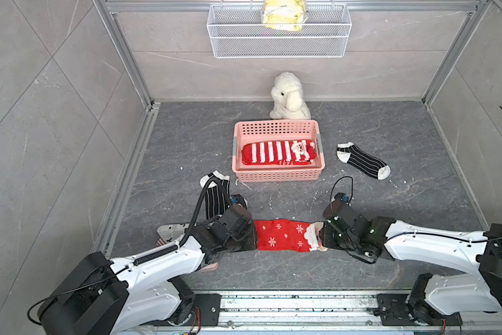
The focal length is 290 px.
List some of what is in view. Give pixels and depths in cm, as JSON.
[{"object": "red white santa sock", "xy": [278, 152], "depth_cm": 102.2}, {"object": "white plush toy", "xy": [286, 93], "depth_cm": 99.5}]
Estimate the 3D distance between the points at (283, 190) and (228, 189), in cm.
18.3
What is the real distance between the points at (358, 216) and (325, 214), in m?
0.08
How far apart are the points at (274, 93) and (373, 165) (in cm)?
42.9
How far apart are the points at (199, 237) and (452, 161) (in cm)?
96.8
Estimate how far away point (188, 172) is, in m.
1.02
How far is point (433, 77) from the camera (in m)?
1.18
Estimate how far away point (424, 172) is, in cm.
101.6
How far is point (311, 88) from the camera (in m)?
1.24
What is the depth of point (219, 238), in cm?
66.8
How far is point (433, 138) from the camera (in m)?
1.12
